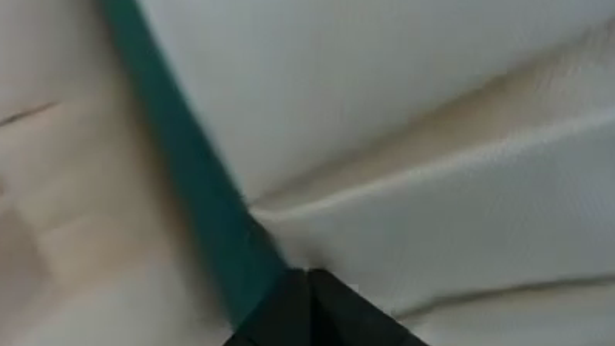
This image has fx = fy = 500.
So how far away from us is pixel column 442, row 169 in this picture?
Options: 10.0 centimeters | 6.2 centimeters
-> 10.0 centimeters
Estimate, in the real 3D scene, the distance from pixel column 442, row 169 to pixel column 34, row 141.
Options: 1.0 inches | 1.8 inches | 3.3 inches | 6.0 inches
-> 3.3 inches
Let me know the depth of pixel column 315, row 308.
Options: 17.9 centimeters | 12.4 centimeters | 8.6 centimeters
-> 8.6 centimeters
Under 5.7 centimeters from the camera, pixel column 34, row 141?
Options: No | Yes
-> No
